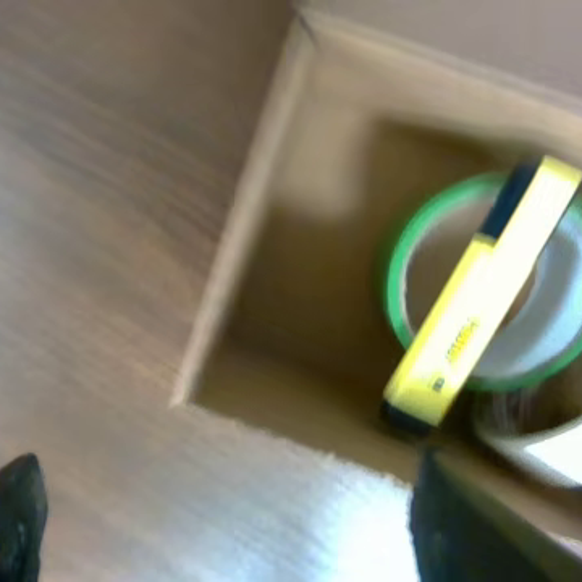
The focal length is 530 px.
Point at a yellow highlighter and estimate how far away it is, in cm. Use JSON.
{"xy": [505, 248], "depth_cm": 19.4}
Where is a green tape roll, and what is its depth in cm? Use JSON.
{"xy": [542, 340], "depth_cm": 21.4}
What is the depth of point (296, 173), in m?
0.263
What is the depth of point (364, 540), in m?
0.300
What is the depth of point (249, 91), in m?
0.260
